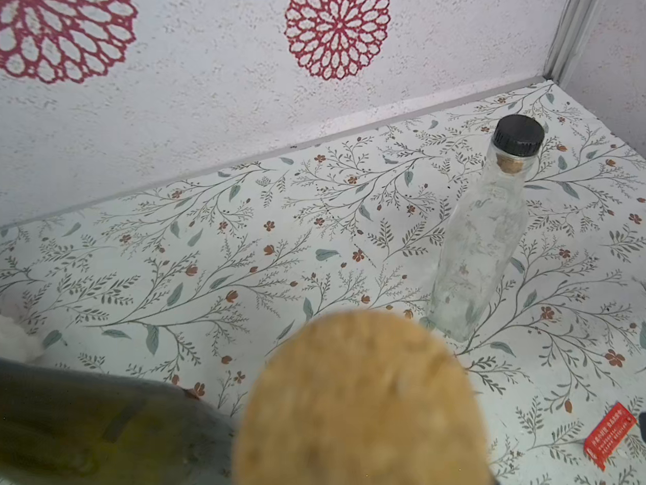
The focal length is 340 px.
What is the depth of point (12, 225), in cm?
52.7
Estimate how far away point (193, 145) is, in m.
0.586
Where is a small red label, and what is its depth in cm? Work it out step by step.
Position in the image: (618, 422)
Opposite edges: (592, 459), (625, 408)
Size in pixels = √((625 - 592)² + (459 - 408)²) = 61 px
Physical size ≈ 6.2 cm
Depth = focal length · physical size / size in pixels = 340 · 6.2 / 61 = 34.6 cm
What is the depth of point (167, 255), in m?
0.484
